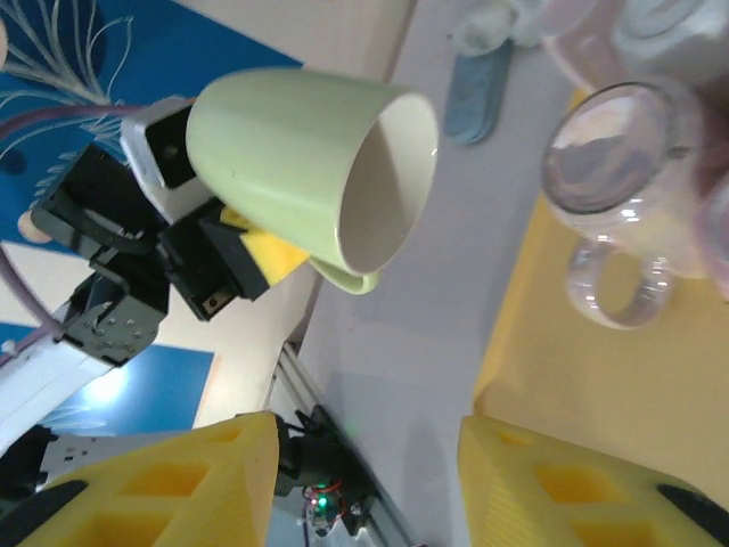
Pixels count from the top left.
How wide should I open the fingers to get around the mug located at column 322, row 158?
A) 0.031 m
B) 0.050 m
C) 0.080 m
C
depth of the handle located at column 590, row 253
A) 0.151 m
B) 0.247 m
B
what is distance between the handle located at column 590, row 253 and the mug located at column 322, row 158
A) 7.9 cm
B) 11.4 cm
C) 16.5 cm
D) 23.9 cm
C
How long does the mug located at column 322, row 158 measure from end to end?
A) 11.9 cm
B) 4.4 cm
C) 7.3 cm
A
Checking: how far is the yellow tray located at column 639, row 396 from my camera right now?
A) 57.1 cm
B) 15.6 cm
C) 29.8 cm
C
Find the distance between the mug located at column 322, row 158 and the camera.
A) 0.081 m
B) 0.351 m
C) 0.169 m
C
